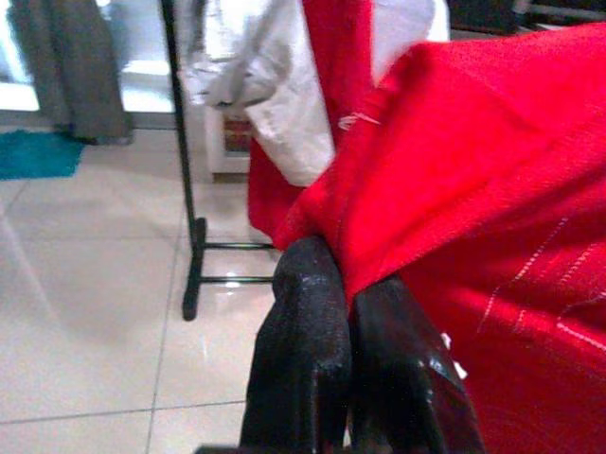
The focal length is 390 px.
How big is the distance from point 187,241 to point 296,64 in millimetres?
687

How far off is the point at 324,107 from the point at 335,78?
55 millimetres

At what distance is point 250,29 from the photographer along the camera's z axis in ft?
2.02

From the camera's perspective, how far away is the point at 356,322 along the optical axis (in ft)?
0.21

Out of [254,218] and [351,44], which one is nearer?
[351,44]

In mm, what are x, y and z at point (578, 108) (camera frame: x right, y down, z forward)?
(54, -24, 75)

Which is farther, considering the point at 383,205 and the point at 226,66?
the point at 226,66

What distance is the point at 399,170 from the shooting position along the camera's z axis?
0.244 ft

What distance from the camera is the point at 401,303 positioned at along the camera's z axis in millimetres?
64

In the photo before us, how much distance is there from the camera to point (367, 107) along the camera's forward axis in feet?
0.27

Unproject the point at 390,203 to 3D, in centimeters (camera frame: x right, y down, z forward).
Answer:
(1.6, -0.5, 7.2)

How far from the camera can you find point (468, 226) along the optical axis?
69 mm

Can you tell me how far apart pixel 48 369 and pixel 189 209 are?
1.483 ft

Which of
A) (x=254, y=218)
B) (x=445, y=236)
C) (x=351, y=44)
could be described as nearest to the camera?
(x=445, y=236)

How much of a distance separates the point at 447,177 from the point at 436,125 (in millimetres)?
11

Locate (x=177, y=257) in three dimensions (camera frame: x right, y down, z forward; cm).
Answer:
(-36.2, 8.3, 108.7)

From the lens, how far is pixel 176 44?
0.69 metres

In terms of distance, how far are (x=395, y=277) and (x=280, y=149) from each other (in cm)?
66.8

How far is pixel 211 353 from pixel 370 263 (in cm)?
89.4

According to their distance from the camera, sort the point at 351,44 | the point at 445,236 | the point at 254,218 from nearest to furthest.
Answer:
the point at 445,236, the point at 351,44, the point at 254,218

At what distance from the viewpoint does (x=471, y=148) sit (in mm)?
74

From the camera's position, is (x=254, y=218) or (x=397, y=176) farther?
(x=254, y=218)

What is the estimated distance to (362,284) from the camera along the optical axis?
0.222ft
